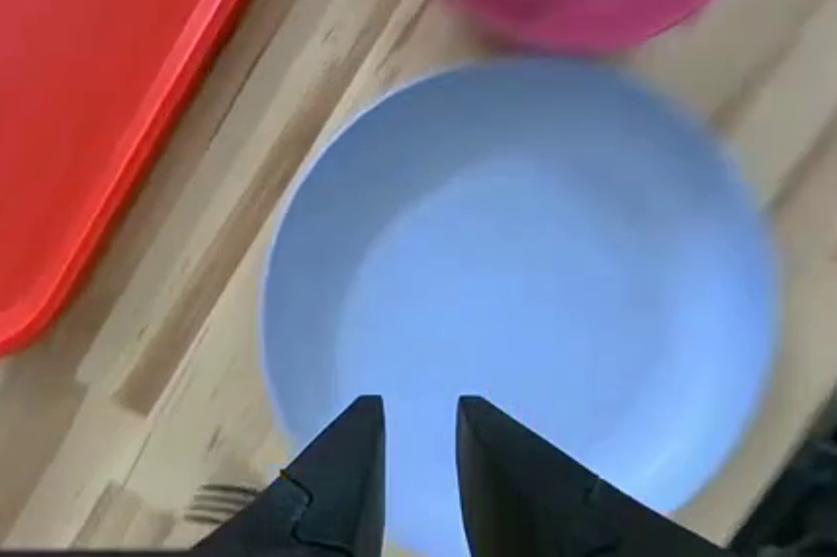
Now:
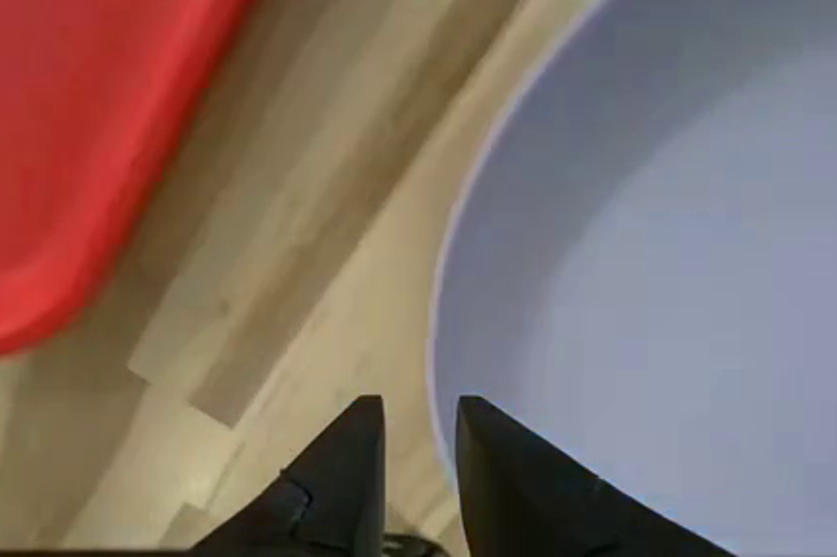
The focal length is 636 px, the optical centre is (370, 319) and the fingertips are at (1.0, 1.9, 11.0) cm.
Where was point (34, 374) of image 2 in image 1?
[8, 383]
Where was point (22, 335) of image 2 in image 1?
[10, 342]
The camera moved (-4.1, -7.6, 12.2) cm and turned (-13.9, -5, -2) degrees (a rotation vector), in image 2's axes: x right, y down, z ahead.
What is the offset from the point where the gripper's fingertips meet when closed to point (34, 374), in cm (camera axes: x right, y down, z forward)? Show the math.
In image 1: (8, 383)
Lens distortion: small
Corrected for the turn = (8, 383) rotated by (13.9, 5, 2) degrees = (77, 217)
Disparity in y = 217 - 374 = -157 px
Pixels from centre = 217 - 319 = -102 px
Depth = (focal length × move down - pixels from centre × move ahead) / disparity = (636 × (-7.6) - (-102) × 12.2) / (-157) = (-4833.6 - (-1244.4)) / (-157) = -3589.2 / (-157) = 22.9 cm
Right of the camera = (x - centre x) × depth / focal length = (34 - 370) × 22.9 / 636 = -12.1 cm
Down from the camera = (y - centre y) × depth / focal length = (374 - 319) × 22.9 / 636 = 2.0 cm
From the fingertips = (right, down, depth) - fingertips = (-12.1, 2.0, 22.9) - (1.0, 1.9, 11.0) = (-13.1, 0.1, 11.9) cm
Between the fingers? no
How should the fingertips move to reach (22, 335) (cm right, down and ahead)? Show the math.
In image 1: (10, 342)
Lens distortion: small
Corrected for the turn = (10, 342) rotated by (13.9, 5, 2) degrees = (75, 177)
Disparity in y = 177 - 335 = -158 px
Pixels from centre = 177 - 319 = -142 px
Depth = (focal length × move down - pixels from centre × move ahead) / disparity = (636 × (-7.6) - (-142) × 12.2) / (-158) = (-4833.6 - (-1732.4)) / (-158) = -3101.2 / (-158) = 19.6 cm
Right of the camera = (x - centre x) × depth / focal length = (22 - 370) × 19.6 / 636 = -10.7 cm
Down from the camera = (y - centre y) × depth / focal length = (335 - 319) × 19.6 / 636 = 0.5 cm
From the fingertips = (right, down, depth) - fingertips = (-10.7, 0.5, 19.6) - (1.0, 1.9, 11.0) = (-11.7, -1.4, 8.6) cm
Between the fingers? no
